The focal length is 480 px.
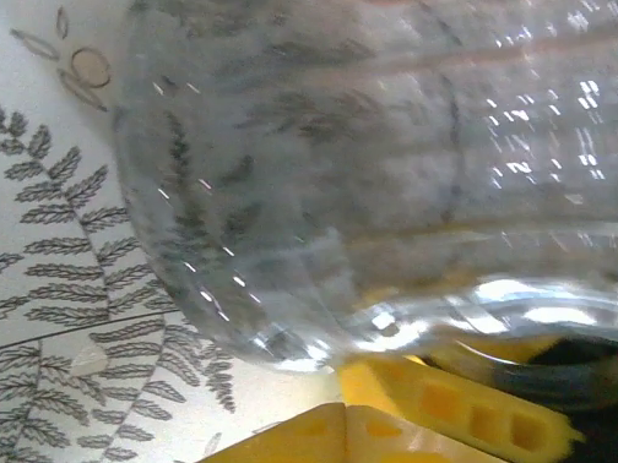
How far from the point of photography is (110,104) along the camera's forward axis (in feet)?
0.328

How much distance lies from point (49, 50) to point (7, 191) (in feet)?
0.089

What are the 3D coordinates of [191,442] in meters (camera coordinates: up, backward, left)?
(-0.051, -0.115, 0.028)

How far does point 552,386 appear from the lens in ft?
0.391

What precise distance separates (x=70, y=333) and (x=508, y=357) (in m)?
0.106

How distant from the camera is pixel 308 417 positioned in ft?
0.272

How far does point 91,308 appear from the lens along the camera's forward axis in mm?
97

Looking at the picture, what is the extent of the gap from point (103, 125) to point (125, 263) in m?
0.028

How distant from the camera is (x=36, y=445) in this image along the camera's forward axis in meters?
0.090

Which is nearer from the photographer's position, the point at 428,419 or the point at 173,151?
the point at 173,151

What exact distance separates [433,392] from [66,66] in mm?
113

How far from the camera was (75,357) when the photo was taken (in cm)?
9.5

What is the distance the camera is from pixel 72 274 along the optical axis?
0.095 metres

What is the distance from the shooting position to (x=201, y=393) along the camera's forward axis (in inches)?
4.61

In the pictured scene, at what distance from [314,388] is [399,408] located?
0.118 feet

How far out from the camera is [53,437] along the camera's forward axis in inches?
3.62

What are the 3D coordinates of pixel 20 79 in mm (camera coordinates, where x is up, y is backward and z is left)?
(27, -88, 51)

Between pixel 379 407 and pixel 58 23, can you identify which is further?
pixel 379 407

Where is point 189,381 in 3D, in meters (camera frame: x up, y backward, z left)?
(-0.036, -0.114, 0.029)
